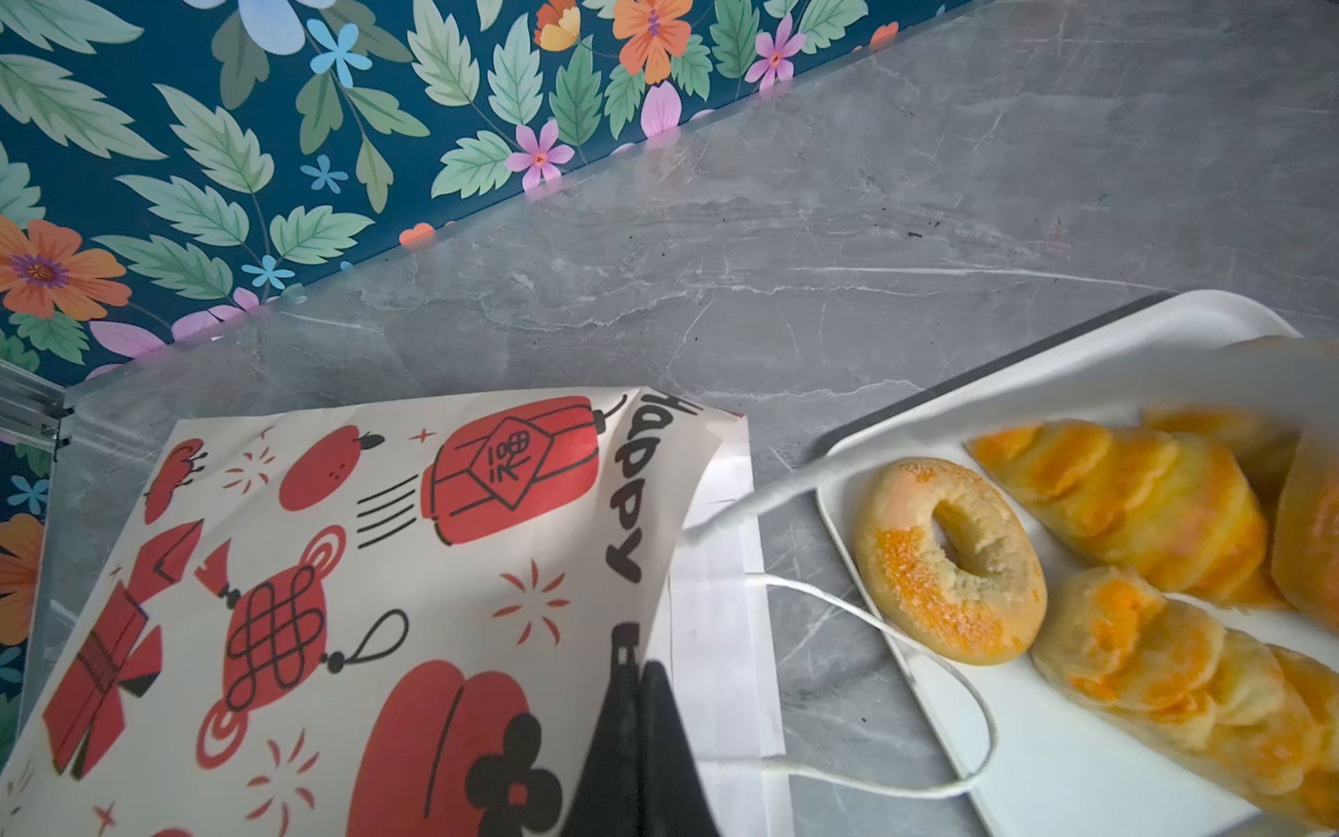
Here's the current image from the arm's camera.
the doughnut how wide -> about 3 in
distance from camera to the doughnut? -> about 9 in
Which object, the croissant located at <1146, 501> or the paper bag, has more distance to the camera? -> the croissant
Estimate depth: the white tray. -> about 9 in
